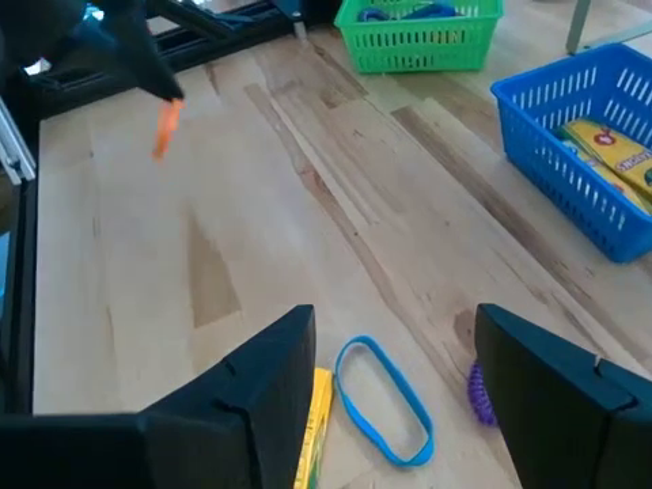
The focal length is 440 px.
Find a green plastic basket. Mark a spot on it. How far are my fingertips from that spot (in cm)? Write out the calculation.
Where the fingertips would meet: at (405, 318), depth ≈ 10.9 cm
Green plastic basket: at (424, 45), depth ≈ 41.6 cm
Ahead = object depth - fingertip depth = 41.6 - 10.9 = 30.7 cm
Right of the fingertips ≈ 4.8 cm
Down from the fingertips ≈ -20.6 cm
Distance = sqrt(ahead^2 + right^2 + down^2) = sqrt(30.7^2 + 4.8^2 + (-20.6)^2) = 37.3 cm
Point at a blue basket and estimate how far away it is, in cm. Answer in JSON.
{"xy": [605, 86], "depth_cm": 34.0}
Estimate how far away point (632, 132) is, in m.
0.331
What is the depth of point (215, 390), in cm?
6.3
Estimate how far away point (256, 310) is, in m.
0.285
